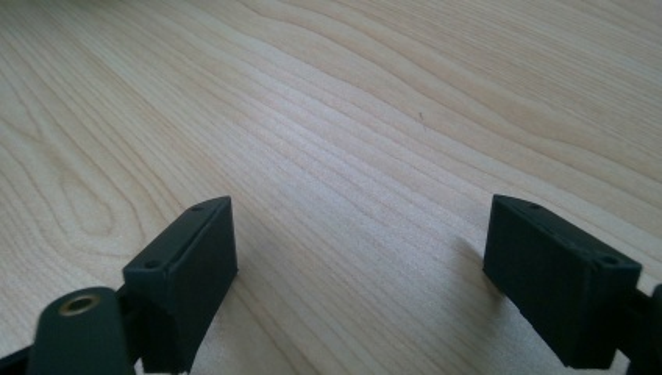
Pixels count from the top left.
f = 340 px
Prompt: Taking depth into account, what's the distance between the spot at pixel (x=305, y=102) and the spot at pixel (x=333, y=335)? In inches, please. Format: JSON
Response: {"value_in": 3}

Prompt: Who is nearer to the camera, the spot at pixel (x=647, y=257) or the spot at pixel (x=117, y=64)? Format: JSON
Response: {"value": "spot at pixel (x=647, y=257)"}

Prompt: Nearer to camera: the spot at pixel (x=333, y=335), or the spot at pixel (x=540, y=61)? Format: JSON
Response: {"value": "spot at pixel (x=333, y=335)"}

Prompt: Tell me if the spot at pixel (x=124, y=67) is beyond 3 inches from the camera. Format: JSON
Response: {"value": true}

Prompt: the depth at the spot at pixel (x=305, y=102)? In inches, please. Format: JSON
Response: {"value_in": 5}

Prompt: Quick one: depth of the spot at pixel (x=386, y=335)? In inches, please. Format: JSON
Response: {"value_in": 4}

